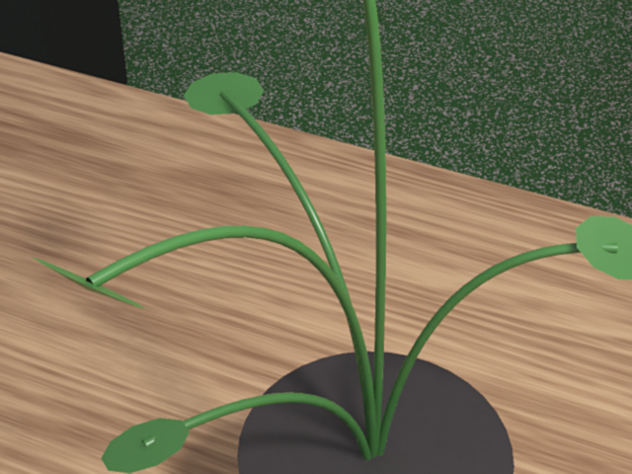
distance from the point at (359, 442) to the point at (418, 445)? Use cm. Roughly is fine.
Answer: 3
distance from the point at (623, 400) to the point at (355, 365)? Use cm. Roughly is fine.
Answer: 21
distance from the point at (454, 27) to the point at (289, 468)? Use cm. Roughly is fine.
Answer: 174
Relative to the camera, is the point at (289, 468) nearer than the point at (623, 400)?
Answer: yes
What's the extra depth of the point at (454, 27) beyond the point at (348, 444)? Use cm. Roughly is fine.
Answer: 164
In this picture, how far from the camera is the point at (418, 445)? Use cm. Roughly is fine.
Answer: 53
